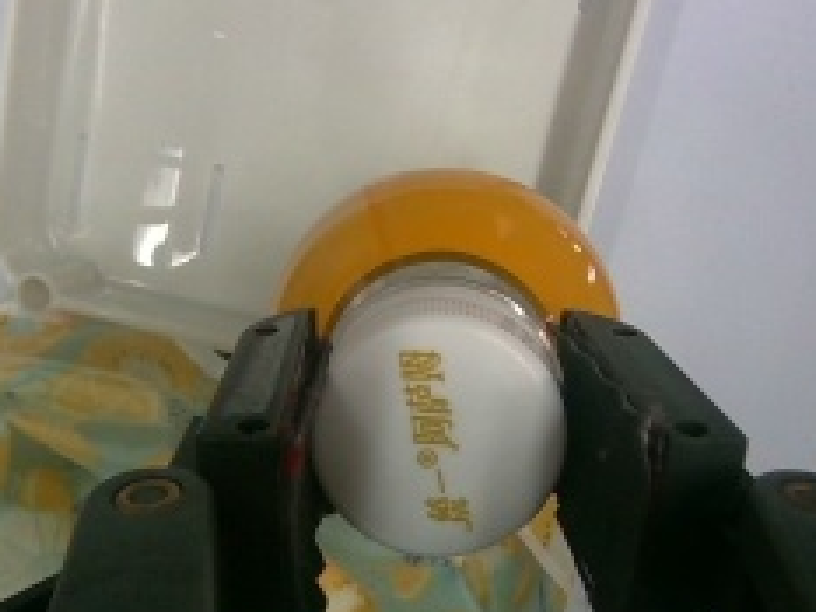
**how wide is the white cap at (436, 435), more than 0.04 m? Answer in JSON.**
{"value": false}

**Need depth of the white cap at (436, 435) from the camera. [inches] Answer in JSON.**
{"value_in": 3.6}

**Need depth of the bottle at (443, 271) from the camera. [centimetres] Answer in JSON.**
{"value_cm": 11.1}

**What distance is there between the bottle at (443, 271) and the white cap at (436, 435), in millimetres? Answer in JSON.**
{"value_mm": 29}

